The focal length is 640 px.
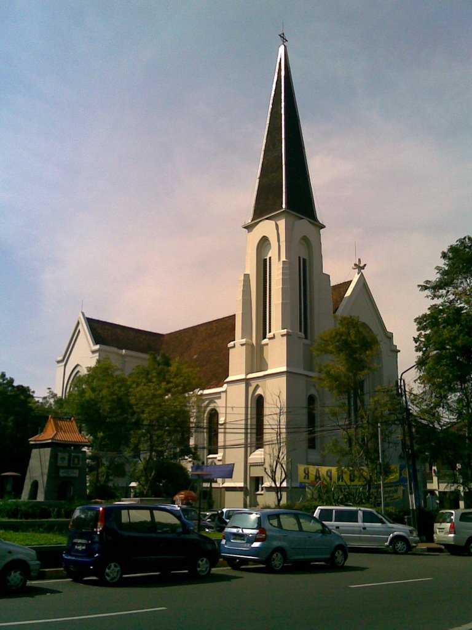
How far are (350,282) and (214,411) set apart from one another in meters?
15.3

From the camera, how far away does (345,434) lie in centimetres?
3803

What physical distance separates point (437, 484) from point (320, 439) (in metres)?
28.6

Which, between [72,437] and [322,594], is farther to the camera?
[72,437]

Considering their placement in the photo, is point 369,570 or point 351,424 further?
point 351,424

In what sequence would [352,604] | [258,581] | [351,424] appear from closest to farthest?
[352,604]
[258,581]
[351,424]

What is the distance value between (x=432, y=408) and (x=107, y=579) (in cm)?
2390

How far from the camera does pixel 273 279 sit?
48188mm

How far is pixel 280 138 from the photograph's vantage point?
174ft

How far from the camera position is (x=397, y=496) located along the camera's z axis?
35156 mm

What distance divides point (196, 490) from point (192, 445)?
3486 millimetres

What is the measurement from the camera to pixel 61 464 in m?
29.8

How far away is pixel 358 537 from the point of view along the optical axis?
23.5 metres

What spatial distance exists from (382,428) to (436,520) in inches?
448

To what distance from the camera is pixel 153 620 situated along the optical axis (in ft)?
31.2

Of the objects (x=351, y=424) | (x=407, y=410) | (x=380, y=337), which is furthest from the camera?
(x=380, y=337)

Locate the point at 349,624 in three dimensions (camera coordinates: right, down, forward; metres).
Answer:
(1.65, 4.50, 9.34)

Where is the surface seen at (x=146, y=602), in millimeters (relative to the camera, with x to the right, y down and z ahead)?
(-1558, 5006, 11188)

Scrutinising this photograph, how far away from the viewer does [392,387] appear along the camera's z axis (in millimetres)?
35781

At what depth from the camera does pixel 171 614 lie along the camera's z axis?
10.0m

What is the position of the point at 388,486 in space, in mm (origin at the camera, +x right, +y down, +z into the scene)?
(8384, 9430, 35250)

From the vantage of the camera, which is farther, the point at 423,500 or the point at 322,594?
the point at 423,500

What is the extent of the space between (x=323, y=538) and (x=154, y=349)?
4725cm
